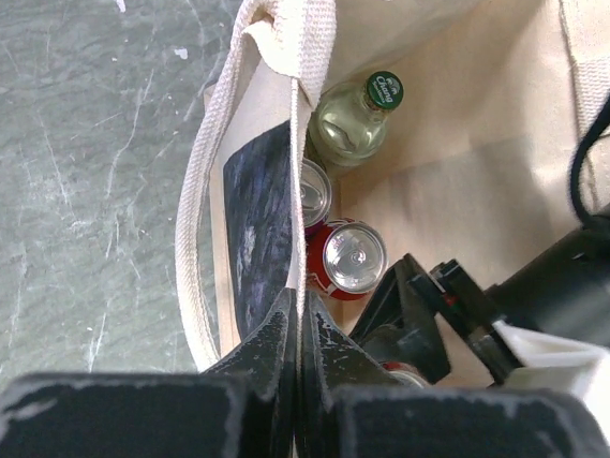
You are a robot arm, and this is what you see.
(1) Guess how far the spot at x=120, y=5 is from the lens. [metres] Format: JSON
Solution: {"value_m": 0.41}
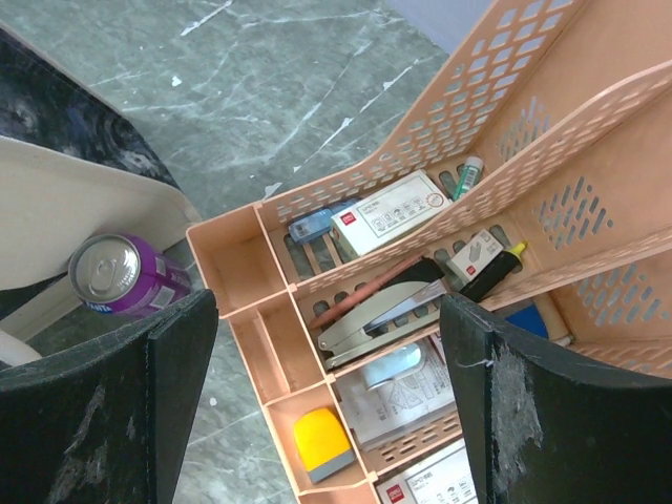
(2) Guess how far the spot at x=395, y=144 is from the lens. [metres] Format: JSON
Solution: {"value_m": 0.36}
